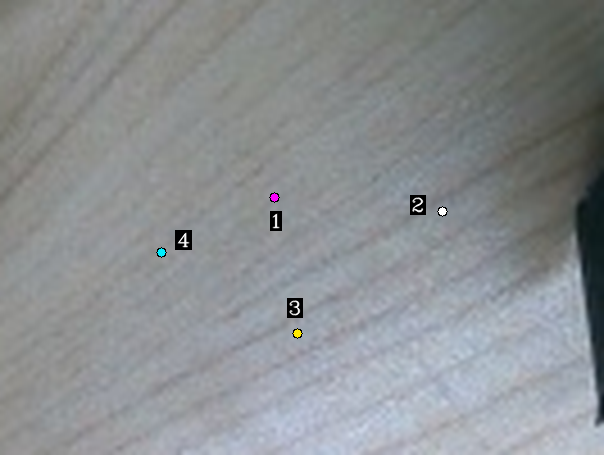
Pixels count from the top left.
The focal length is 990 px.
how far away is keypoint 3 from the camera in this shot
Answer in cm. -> 10.5
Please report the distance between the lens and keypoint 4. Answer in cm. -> 10.2
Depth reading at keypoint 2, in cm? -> 10.1
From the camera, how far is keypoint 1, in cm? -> 10.1
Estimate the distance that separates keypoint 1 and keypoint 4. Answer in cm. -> 1.3
